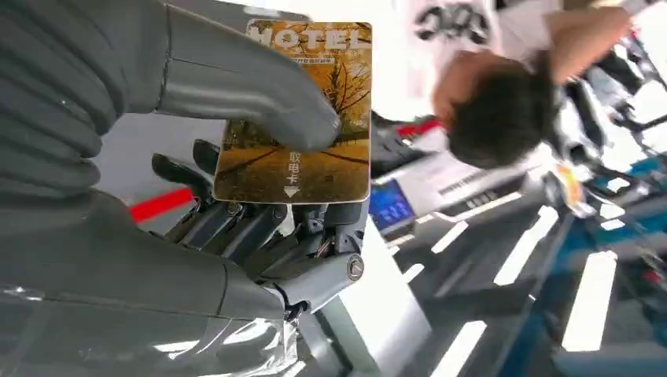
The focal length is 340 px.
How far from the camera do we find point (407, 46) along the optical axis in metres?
0.657

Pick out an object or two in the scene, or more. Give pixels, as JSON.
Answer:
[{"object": "card", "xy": [327, 174]}]

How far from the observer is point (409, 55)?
26.19 inches
